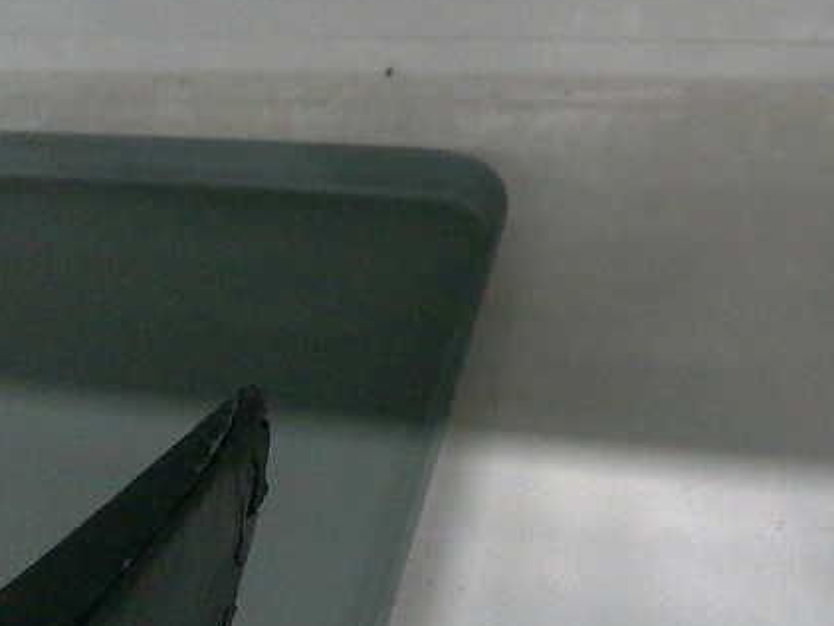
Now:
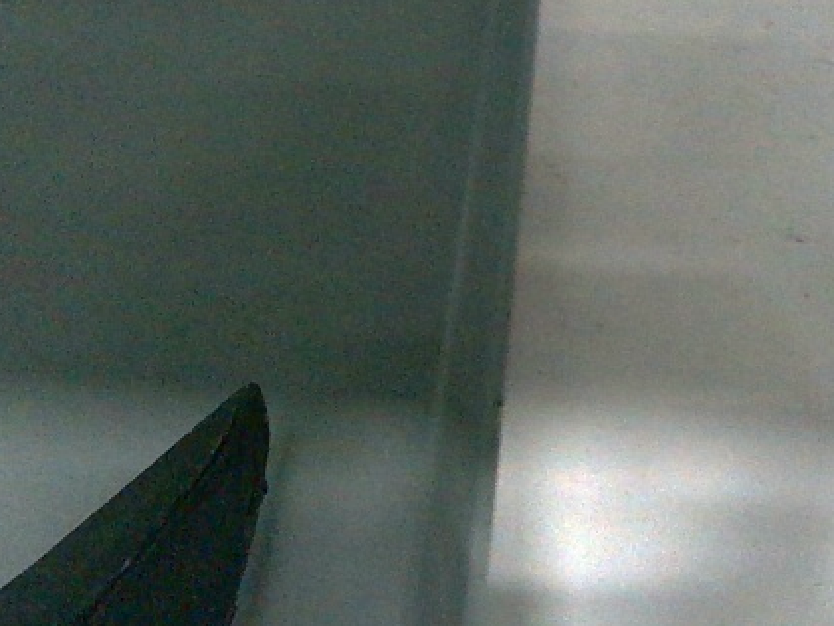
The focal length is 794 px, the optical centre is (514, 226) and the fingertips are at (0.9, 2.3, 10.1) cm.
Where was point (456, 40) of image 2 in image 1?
[458, 256]
